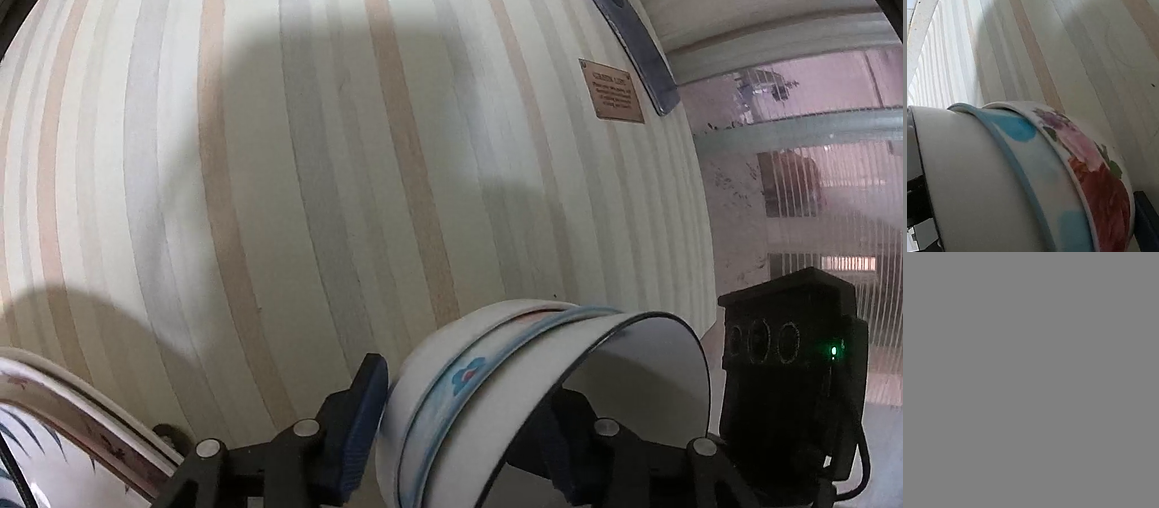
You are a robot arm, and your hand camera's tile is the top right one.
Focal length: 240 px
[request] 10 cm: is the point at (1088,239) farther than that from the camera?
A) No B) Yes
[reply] A
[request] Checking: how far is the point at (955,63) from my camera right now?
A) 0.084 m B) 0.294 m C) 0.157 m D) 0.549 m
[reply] B
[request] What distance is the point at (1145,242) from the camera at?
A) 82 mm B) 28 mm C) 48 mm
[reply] A
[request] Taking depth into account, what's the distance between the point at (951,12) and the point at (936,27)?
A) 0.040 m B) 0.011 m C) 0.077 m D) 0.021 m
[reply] C
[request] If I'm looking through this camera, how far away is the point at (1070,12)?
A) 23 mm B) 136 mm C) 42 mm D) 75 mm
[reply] B
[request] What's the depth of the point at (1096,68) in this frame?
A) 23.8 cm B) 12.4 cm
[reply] B
